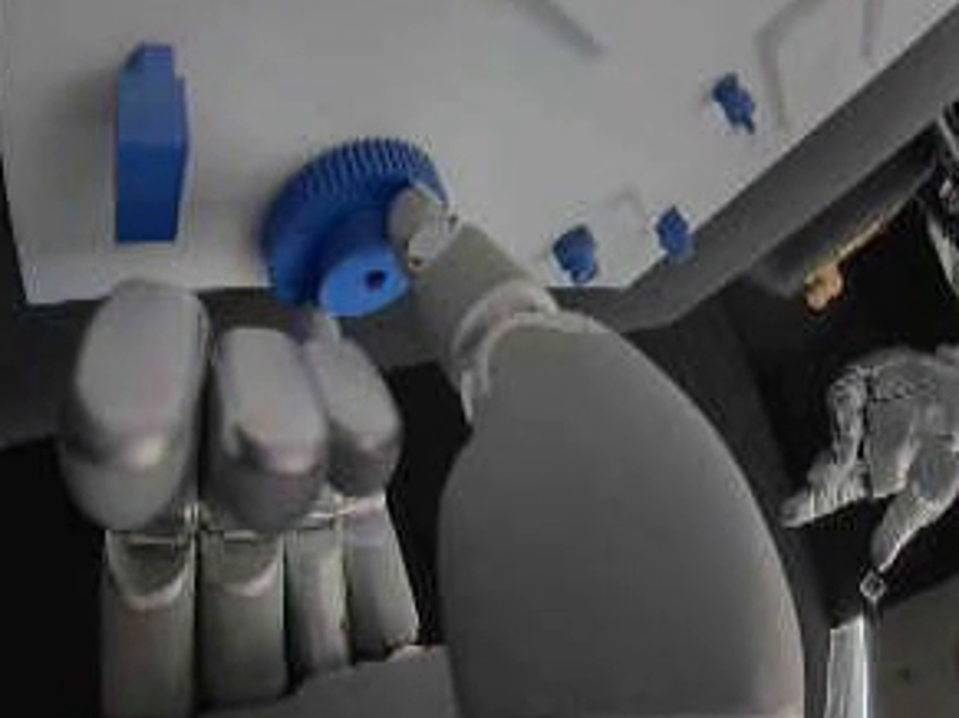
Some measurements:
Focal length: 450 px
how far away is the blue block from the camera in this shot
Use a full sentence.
The blue block lies at roughly 0.059 metres from the camera.
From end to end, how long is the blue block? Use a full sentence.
The physical length of the blue block comes to roughly 0.031 metres.
